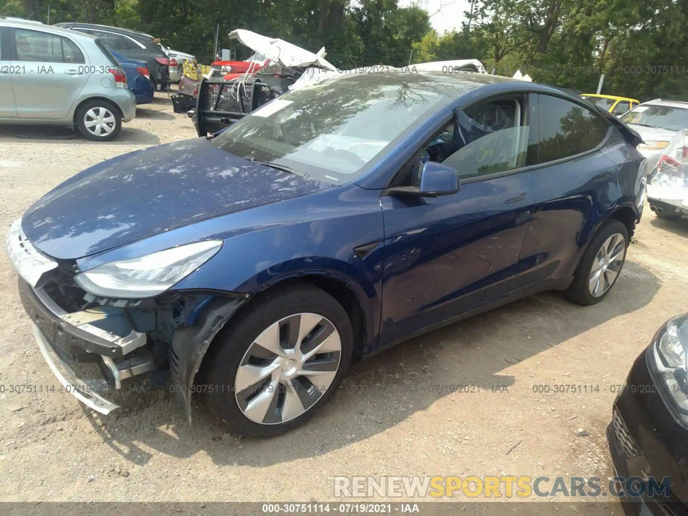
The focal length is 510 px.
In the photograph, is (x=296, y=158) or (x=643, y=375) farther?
(x=296, y=158)

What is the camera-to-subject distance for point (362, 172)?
8.50 ft

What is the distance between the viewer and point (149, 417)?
2492 mm

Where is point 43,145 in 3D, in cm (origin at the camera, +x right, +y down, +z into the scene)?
(-428, -160, 732)

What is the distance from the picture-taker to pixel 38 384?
262 cm

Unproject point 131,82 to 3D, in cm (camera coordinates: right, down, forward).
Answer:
(-410, -338, 992)

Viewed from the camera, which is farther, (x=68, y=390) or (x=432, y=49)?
(x=432, y=49)

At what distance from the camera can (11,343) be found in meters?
2.89

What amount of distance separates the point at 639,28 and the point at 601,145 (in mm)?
22026

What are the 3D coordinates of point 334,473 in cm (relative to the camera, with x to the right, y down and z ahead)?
(-4, 97, 232)

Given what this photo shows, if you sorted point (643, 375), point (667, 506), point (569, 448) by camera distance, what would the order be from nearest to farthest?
point (667, 506) < point (643, 375) < point (569, 448)

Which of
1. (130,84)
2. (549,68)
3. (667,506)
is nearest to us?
(667,506)

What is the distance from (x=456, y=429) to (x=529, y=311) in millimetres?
1688

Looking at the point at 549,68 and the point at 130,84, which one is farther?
the point at 549,68

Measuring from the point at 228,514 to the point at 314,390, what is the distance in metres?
0.66

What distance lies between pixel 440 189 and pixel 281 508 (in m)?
1.59

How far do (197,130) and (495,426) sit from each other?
5605mm

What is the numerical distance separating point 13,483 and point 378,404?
168cm

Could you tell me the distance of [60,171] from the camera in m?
6.07

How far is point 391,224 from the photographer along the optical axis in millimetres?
2521

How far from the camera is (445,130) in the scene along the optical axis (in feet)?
9.29

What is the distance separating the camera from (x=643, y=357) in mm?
2365

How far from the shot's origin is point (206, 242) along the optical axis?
210 centimetres
